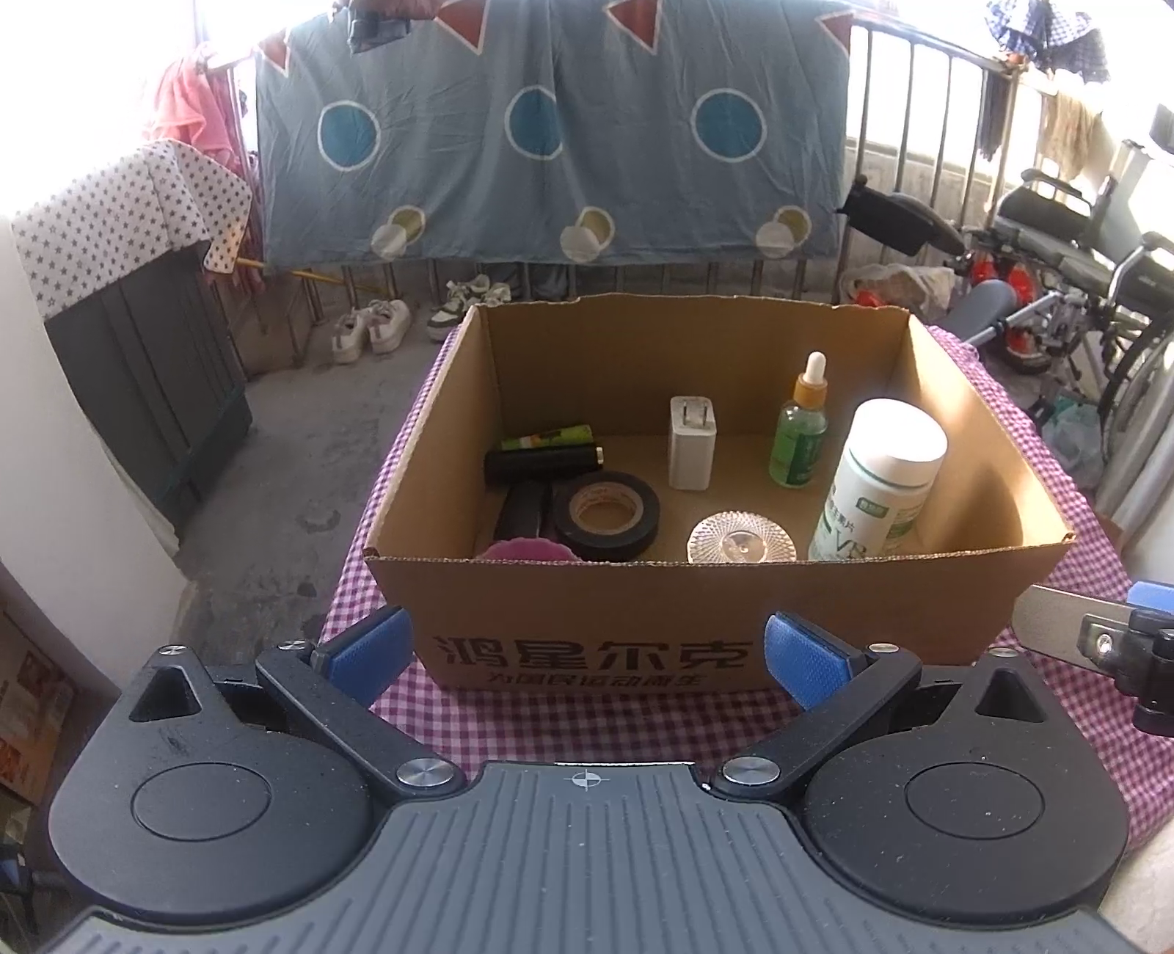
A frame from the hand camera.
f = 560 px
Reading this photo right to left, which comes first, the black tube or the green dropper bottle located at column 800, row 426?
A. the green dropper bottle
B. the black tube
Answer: A. the green dropper bottle
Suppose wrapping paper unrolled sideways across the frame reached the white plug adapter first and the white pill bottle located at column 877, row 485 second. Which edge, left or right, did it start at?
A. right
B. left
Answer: B. left
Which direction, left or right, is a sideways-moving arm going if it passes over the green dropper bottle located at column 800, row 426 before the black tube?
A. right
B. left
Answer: B. left
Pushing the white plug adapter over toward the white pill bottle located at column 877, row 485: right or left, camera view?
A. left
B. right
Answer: B. right
